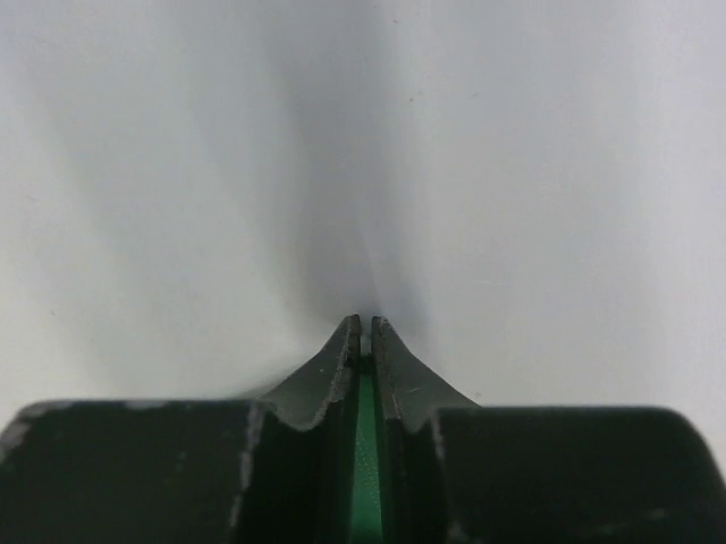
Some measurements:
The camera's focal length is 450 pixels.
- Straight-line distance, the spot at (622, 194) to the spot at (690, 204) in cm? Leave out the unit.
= 2.1
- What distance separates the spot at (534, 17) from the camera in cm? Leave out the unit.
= 11.7
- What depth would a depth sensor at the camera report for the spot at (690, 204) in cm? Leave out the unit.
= 13.1
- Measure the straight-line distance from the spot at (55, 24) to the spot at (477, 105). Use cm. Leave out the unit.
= 12.3
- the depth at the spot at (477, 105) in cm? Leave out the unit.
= 12.4
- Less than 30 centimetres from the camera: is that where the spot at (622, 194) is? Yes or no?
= yes
